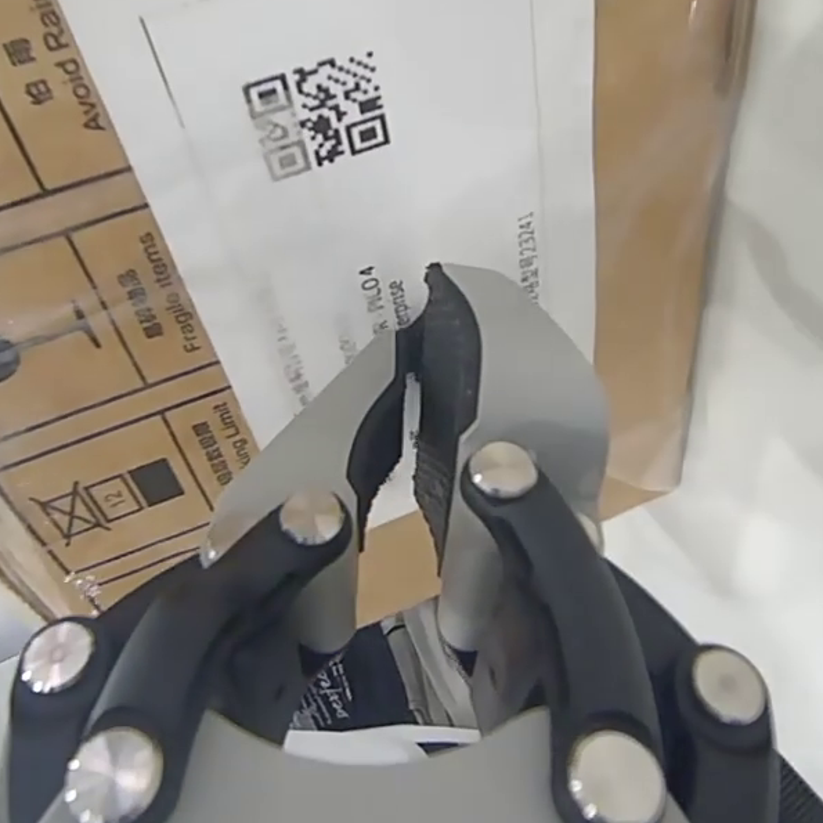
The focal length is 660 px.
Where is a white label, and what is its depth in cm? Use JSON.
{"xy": [340, 58], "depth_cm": 9.4}
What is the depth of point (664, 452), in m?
0.18
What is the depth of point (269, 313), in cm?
11.8
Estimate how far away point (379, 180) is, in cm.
11.0
